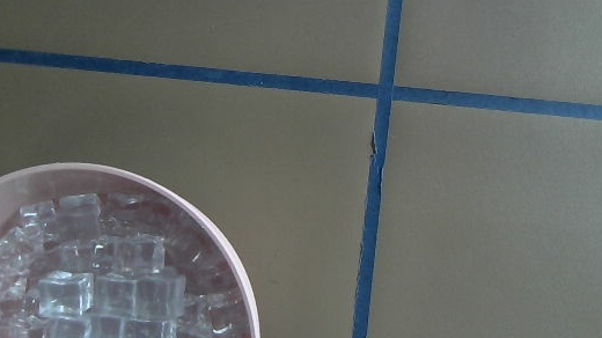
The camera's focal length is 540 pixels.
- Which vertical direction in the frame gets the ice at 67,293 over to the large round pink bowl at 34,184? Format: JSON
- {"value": "up"}
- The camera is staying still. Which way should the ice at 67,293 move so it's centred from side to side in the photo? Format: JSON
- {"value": "right"}
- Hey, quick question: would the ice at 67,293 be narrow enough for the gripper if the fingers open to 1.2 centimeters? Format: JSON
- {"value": false}
